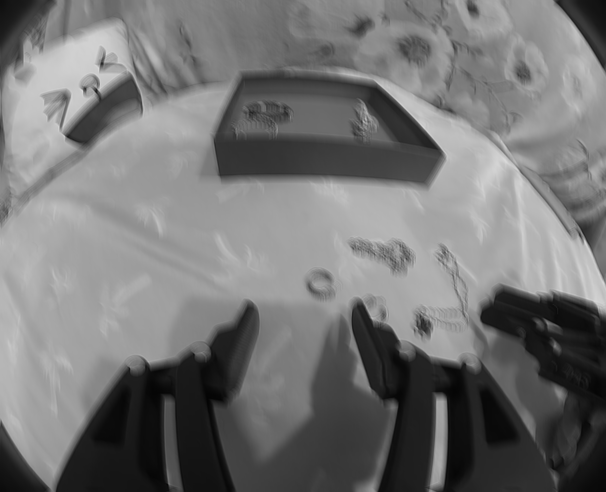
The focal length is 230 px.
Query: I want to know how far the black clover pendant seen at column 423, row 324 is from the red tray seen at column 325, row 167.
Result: 164 mm.
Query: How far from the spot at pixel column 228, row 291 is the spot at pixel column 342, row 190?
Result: 144 mm.
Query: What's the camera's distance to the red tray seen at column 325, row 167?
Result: 217 mm.
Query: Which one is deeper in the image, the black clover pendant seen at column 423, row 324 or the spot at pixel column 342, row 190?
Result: The spot at pixel column 342, row 190.
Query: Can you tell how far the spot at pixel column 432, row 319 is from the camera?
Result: 135 mm.
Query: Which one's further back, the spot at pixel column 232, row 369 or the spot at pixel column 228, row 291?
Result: The spot at pixel column 228, row 291.
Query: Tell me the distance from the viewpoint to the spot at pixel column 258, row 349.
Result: 115 mm.
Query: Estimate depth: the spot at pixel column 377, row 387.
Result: 68 mm.
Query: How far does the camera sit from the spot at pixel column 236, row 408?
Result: 92 mm.
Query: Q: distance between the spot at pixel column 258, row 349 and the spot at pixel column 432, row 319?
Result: 114 mm.
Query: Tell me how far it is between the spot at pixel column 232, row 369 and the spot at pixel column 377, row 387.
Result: 52 mm.
